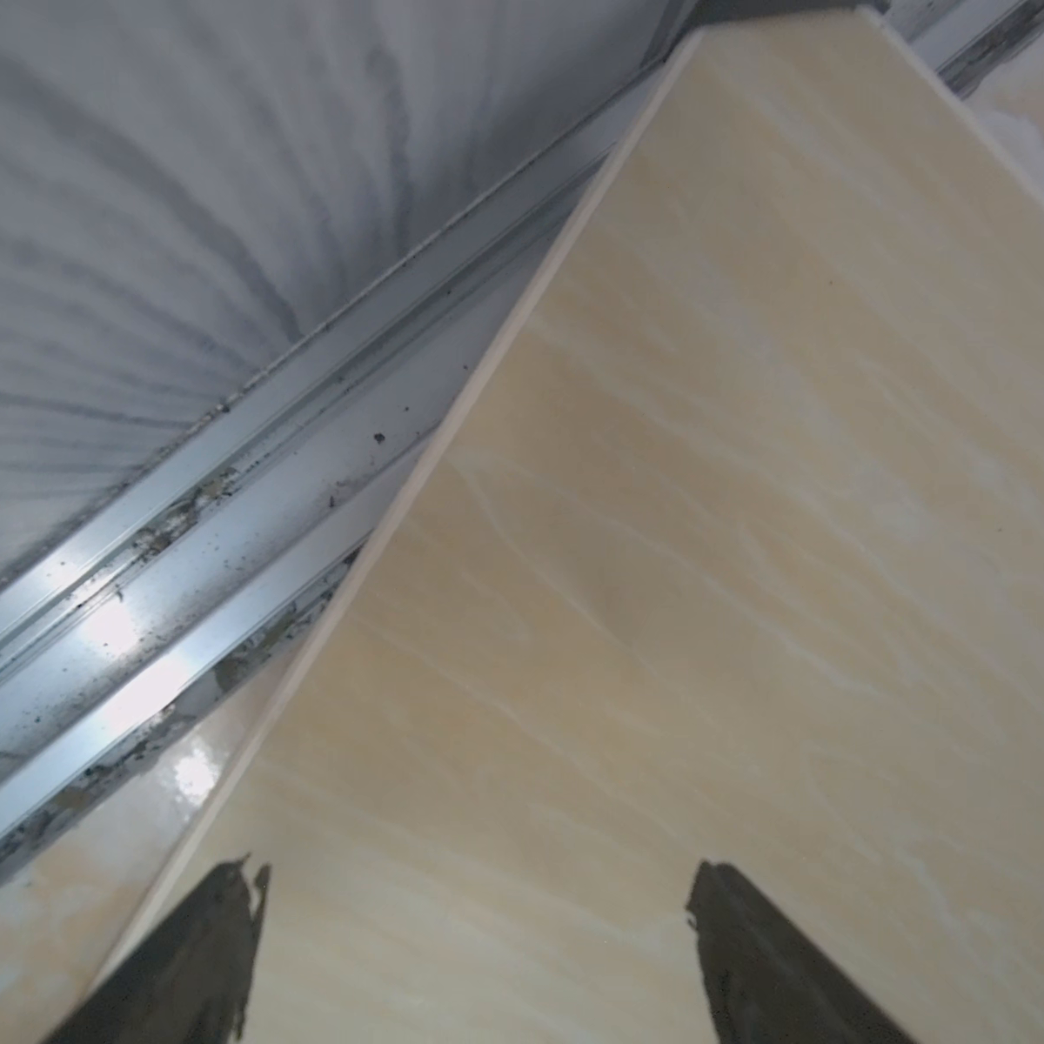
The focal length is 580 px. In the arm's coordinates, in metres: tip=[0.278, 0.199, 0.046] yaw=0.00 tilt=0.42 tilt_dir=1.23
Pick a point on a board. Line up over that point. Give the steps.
Board: at (806, 596)
Spot straight below the gripper: (436, 792)
Error right in the picture ≈ 0.085 m
Error up in the picture ≈ 0.038 m
Picture right, in the arm's axes = (cos(yaw), sin(yaw)) = (cos(0.00), sin(0.00)) = (1.000, 0.000)
Picture up, in the arm's axes = (-sin(yaw), cos(yaw)) = (0.000, 1.000)
Move = error right × picture right + error up × picture up = 0.085 × (1.000, 0.000) + 0.038 × (0.000, 1.000) = (0.085, 0.038) m
Goal = tip + move = (0.278, 0.199) + (0.085, 0.038) = (0.363, 0.237) m
Length of the move = √(0.085² + 0.038²) = 0.093 m
Lined up already (within 0.02 m)? 0.093 ≥ 0.02, so no
